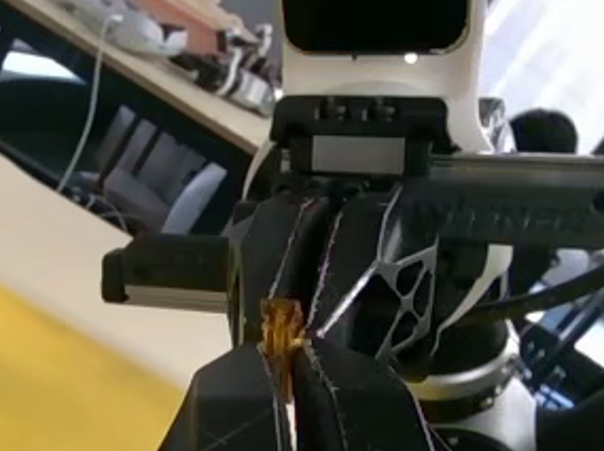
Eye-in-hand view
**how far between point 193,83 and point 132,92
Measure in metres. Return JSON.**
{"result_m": 0.168}

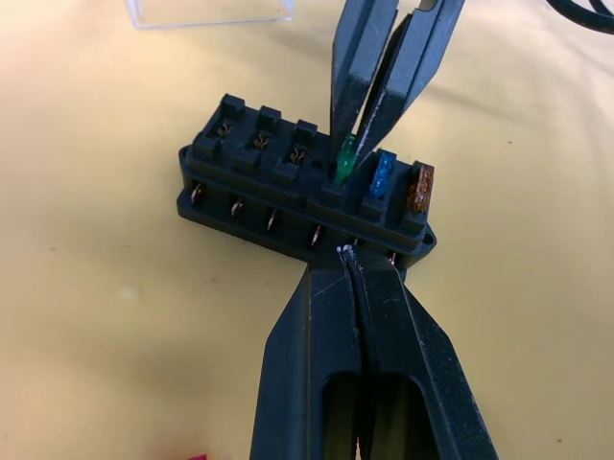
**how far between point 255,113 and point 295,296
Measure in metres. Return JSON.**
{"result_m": 0.096}

